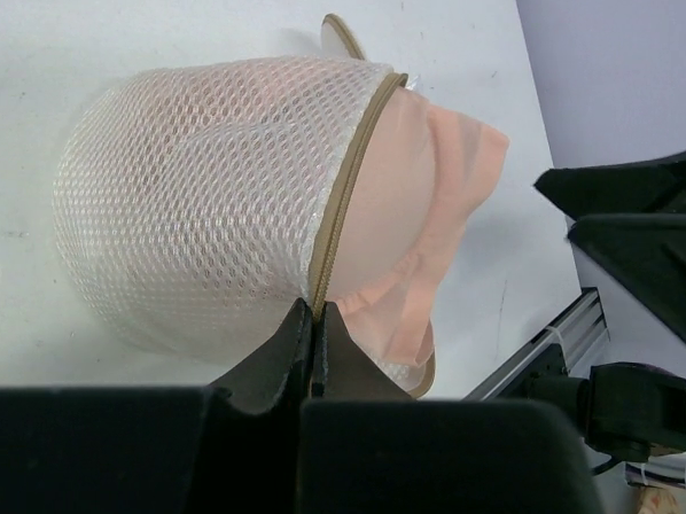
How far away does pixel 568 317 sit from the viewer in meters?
0.640

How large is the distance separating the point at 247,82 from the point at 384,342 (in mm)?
134

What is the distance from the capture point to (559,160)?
2.315 ft

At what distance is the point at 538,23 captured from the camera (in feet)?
2.222

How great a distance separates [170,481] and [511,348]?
0.548 metres

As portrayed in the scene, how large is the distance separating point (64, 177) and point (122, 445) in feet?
0.716

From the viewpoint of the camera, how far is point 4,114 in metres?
0.219

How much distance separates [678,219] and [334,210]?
5.93 inches

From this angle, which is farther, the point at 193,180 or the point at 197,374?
the point at 197,374

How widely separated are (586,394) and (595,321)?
0.284 meters

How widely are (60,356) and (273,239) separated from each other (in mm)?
157

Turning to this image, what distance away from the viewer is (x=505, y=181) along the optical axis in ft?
1.843

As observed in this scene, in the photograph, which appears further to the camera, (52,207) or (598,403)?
(598,403)

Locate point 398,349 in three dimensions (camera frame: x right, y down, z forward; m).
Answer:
(0.028, 0.046, 0.227)

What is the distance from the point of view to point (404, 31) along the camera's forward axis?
1.486ft

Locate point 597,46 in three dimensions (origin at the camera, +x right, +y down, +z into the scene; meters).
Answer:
(0.361, -0.299, 0.635)

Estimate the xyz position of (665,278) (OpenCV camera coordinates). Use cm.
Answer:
(13.9, 0.9, 19.3)

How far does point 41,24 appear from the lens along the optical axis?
23.4 centimetres

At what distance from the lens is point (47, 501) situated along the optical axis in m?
0.028

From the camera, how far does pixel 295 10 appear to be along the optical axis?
0.356m

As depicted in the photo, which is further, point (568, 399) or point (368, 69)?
point (568, 399)

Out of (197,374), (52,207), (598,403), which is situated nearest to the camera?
(52,207)

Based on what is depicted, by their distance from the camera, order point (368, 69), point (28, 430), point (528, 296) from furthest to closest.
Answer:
point (528, 296) → point (368, 69) → point (28, 430)
